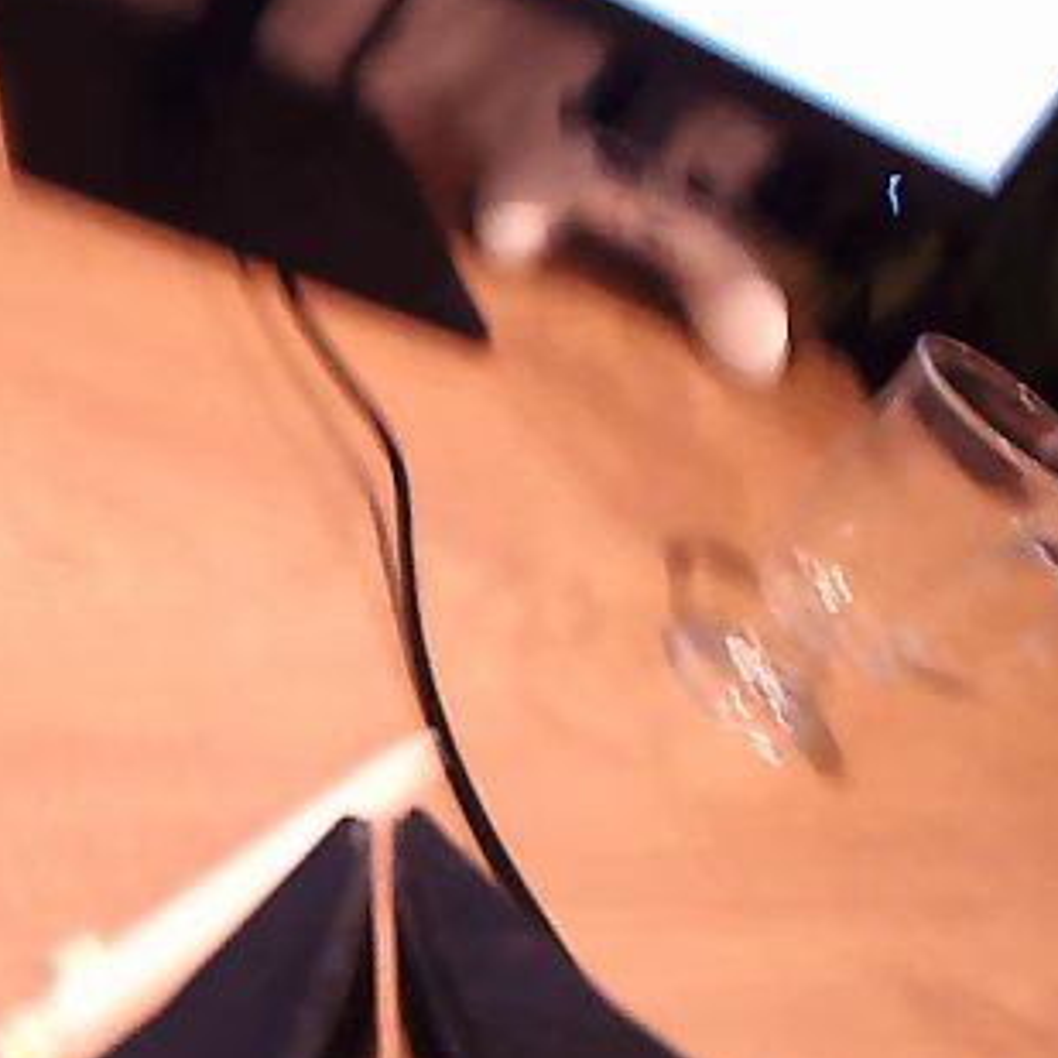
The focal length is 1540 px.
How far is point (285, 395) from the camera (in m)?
0.461
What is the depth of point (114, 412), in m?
0.405
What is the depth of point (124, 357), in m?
0.428
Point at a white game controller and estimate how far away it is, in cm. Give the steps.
Position in the image: (552, 193)
Endpoints: (494, 170), (786, 312)
Apparent size = √((786 - 494)² + (312 - 170)²) = 325 px
Physical size ≈ 14.6 cm
Depth = focal length × physical size / apparent size = 1540 × 14.6 / 325 = 69.2 cm
